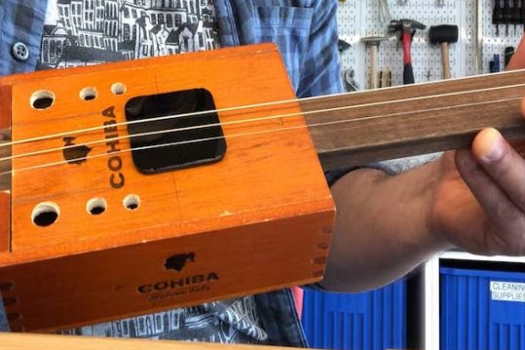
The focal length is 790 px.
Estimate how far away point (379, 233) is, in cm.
155.5
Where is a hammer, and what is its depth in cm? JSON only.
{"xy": [406, 44], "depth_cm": 324.4}
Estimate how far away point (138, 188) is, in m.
1.195
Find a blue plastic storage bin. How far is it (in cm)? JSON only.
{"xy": [508, 314], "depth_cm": 267.4}
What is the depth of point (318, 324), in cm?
281.7
